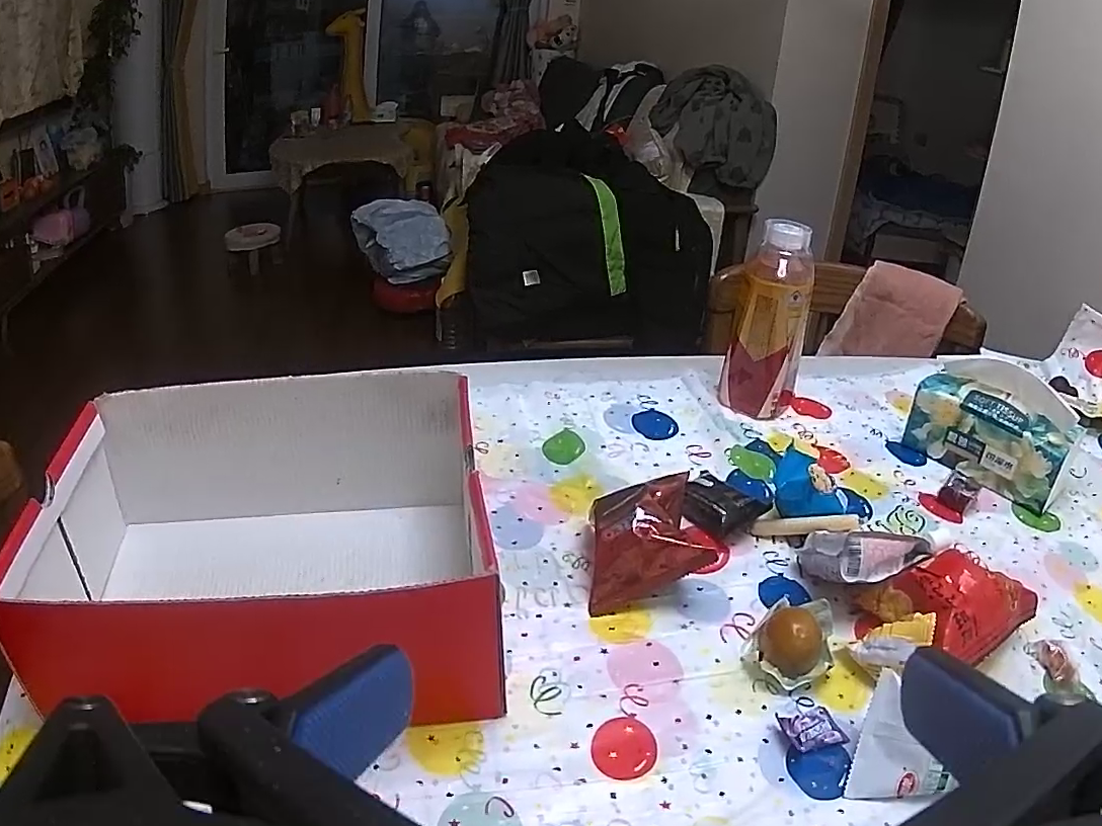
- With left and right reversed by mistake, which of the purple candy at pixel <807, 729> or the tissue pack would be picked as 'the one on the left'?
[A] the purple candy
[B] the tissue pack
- [B]
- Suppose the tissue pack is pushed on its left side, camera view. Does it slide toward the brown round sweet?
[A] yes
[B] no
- [B]
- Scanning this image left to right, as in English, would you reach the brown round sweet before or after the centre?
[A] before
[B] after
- [B]
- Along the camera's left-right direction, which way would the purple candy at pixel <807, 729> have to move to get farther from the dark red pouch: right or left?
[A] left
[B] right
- [B]
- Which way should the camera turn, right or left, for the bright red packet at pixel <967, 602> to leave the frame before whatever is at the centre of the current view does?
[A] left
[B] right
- [A]
